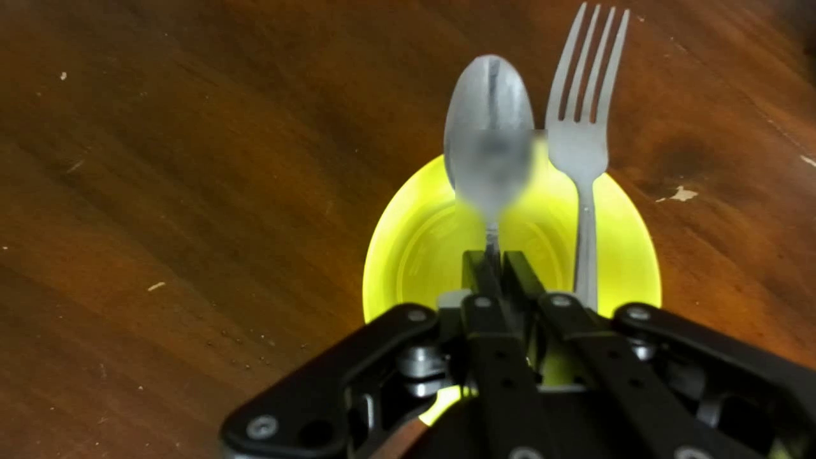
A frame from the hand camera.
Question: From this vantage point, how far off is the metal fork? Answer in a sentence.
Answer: Its depth is about 18.8 centimetres.

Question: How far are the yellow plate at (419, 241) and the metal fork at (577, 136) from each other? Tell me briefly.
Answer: About 8.3 centimetres apart.

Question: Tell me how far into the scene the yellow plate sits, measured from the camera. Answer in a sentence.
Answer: It's roughly 22.0 centimetres from the lens.

